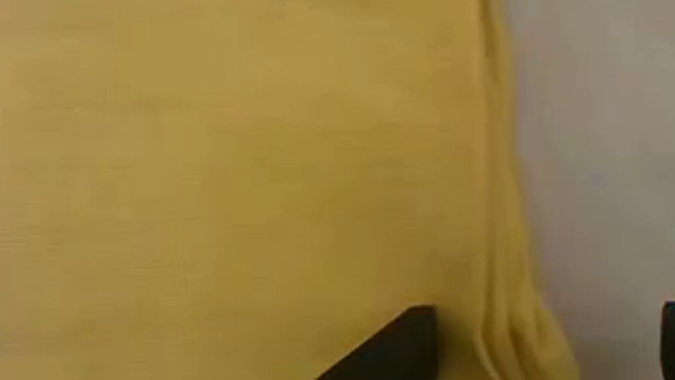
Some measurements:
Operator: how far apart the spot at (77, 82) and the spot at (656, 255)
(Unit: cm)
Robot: 10.1 cm.
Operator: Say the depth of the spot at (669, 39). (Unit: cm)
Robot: 11.5 cm.
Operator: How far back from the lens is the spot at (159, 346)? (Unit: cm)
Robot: 11.4 cm.
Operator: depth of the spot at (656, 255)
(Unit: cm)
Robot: 10.8 cm.
